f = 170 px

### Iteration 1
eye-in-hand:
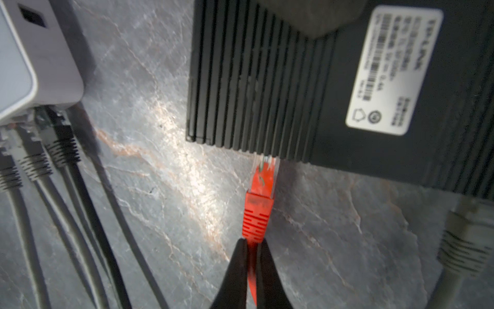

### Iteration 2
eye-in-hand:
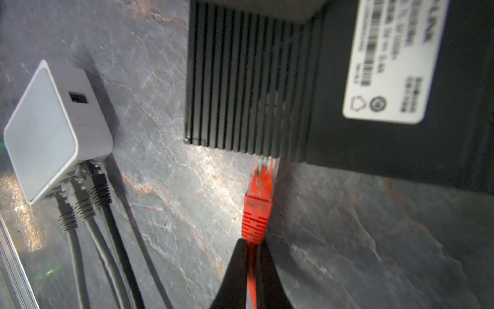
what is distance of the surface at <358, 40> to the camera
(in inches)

2.0 in

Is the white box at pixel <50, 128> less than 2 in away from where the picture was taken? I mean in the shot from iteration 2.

no

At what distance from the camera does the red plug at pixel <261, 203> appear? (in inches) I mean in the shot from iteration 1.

3.2 in

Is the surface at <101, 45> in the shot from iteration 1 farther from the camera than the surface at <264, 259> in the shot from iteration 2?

yes

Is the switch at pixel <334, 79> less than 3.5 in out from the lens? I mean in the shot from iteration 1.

yes

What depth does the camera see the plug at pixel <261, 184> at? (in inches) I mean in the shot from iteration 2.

3.1 in

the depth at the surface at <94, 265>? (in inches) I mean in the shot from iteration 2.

6.7 in

